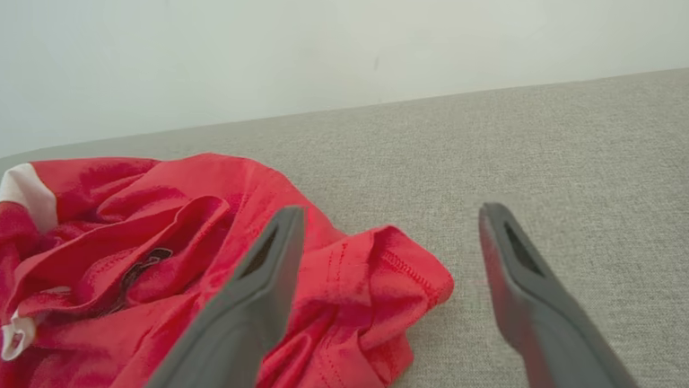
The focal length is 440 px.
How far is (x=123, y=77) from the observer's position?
0.713m

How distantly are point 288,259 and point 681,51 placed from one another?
0.610 meters

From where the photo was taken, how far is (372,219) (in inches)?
10.89

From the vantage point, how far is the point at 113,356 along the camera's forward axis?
22.0 cm

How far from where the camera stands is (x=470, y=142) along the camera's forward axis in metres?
0.328

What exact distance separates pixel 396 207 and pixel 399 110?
6.72 inches

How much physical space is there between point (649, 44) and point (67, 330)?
0.628 m

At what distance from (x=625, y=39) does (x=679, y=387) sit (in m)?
0.491

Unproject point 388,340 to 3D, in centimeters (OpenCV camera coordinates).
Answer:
(1.8, 6.0, 17.9)

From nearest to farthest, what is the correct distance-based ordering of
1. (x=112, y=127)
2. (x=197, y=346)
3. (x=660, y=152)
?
(x=197, y=346)
(x=660, y=152)
(x=112, y=127)

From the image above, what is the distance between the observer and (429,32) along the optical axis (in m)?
0.564

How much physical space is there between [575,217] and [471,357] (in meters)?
0.104

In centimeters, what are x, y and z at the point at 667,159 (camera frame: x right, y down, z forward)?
(20.4, -2.2, 25.2)

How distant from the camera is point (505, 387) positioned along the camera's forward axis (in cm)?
17.2

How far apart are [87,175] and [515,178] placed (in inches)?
10.44

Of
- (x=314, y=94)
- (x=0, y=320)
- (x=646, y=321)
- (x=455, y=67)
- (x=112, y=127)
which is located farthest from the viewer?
(x=112, y=127)

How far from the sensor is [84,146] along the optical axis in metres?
0.547

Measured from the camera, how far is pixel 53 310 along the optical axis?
0.742 feet

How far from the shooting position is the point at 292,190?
27.2 cm

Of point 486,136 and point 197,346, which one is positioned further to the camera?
point 486,136

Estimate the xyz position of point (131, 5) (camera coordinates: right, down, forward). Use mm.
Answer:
(-289, -257, 648)

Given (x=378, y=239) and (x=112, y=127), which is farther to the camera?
(x=112, y=127)

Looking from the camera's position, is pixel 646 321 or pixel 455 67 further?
pixel 455 67
